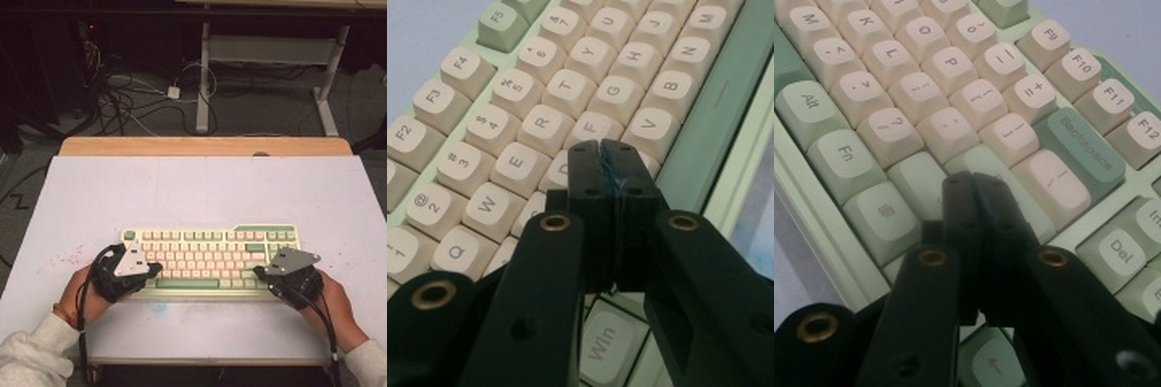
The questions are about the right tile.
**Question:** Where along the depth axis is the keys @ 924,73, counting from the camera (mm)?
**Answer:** roughly 133 mm

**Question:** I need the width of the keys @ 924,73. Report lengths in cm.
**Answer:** roughly 1.5 cm

